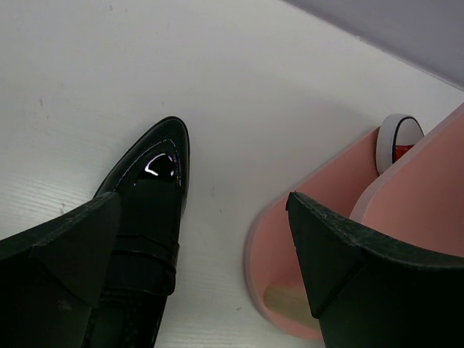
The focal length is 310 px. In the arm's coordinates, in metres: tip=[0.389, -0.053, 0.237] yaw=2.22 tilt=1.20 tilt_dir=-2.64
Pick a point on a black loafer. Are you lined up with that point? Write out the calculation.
Black loafer: at (149, 179)
Where the gripper would land, going straight down: (155, 224)
Offset right in the picture ≈ -0.006 m
Offset up in the picture ≈ 0.043 m
Picture right, in the arm's axes = (cos(yaw), sin(yaw)) = (cos(2.22), sin(2.22)) = (-0.605, 0.797)
Picture up, in the arm's axes = (-sin(yaw), cos(yaw)) = (-0.797, -0.605)
Move = offset right × picture right + offset up × picture up = -0.006 × (-0.605, 0.797) + 0.043 × (-0.797, -0.605) = (-0.031, -0.031) m
Target = tip + move = (0.389, -0.053) + (-0.031, -0.031) = (0.358, -0.084) m
Length of the move = √((-0.031)² + (-0.031)²) = 0.044 m
Lined up (within 0.02 m)? 0.044 ≥ 0.02, so no
